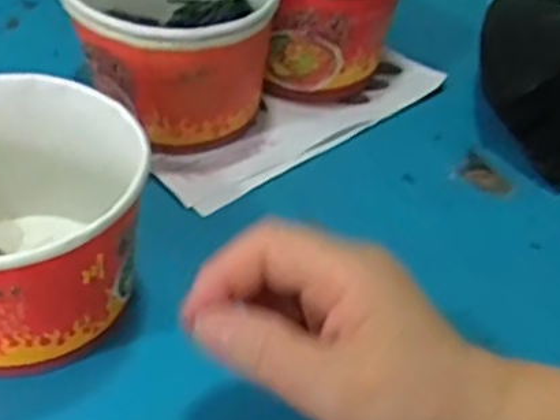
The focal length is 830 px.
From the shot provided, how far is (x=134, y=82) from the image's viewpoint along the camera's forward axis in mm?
448

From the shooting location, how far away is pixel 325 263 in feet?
0.96

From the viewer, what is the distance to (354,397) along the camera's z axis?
288mm

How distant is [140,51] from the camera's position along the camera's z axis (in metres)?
0.43

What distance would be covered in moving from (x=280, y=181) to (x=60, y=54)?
7.41 inches

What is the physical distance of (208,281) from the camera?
11.76 inches

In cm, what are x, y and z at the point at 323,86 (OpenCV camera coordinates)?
(2.7, -7.8, 52.4)

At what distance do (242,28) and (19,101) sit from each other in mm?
118

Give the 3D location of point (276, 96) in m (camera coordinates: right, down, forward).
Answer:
(-0.002, -0.071, 0.523)

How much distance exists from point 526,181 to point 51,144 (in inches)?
10.81

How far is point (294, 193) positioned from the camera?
0.48m

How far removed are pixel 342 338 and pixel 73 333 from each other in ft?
0.43

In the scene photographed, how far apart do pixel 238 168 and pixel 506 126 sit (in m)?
0.17

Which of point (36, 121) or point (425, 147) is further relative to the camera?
point (425, 147)

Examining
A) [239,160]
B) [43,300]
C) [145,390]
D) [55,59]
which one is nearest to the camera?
[43,300]

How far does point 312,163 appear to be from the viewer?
0.50 meters

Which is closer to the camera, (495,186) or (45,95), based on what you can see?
(45,95)

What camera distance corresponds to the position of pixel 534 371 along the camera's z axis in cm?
31.7

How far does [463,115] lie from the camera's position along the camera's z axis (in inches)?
20.82

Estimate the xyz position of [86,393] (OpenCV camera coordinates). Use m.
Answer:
(-0.085, 0.081, 0.366)

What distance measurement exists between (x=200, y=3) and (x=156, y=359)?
0.23 m

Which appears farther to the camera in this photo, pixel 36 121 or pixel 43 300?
pixel 36 121

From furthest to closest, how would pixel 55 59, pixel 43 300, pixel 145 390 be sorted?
pixel 55 59
pixel 145 390
pixel 43 300
